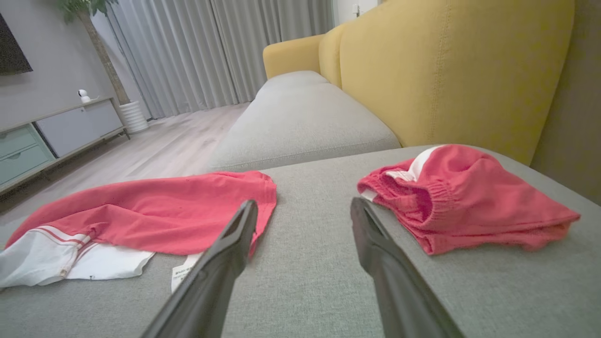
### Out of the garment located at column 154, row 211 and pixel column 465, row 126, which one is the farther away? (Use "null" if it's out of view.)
pixel column 465, row 126

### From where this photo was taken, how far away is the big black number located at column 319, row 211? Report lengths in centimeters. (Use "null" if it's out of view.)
null

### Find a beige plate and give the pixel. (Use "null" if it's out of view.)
null

